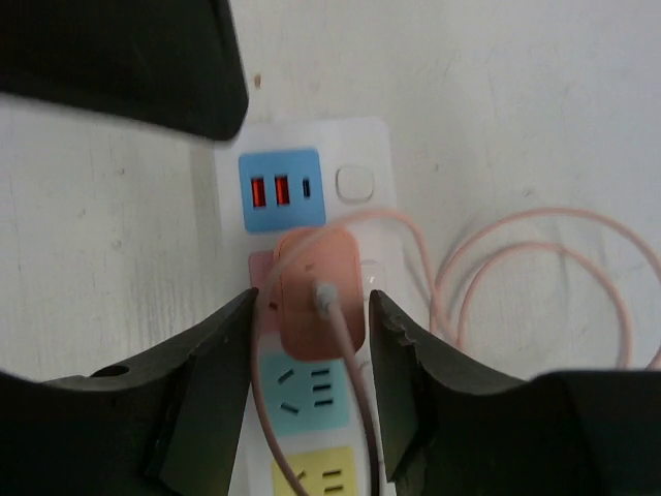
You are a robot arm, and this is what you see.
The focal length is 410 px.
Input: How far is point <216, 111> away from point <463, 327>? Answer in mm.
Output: approx. 164 mm
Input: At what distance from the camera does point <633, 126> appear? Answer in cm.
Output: approx. 22.3 cm
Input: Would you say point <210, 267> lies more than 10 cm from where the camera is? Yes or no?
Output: yes
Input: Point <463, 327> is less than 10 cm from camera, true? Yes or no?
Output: no
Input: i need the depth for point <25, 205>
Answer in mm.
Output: approx. 187 mm
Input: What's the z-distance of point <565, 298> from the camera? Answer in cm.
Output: approx. 21.3 cm
